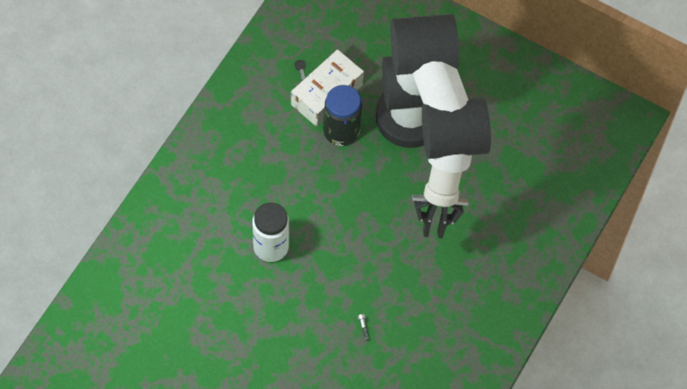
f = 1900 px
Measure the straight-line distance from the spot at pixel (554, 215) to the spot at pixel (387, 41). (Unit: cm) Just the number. 50
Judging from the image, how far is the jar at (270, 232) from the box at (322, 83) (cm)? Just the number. 38
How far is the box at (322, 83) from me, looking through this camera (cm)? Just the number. 372
